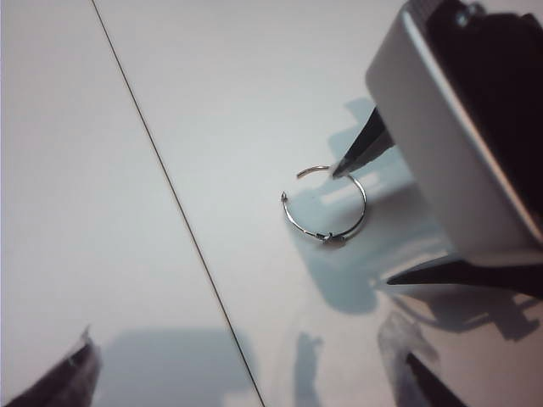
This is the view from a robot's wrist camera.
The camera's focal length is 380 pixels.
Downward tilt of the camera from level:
65°
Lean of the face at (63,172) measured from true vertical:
90°
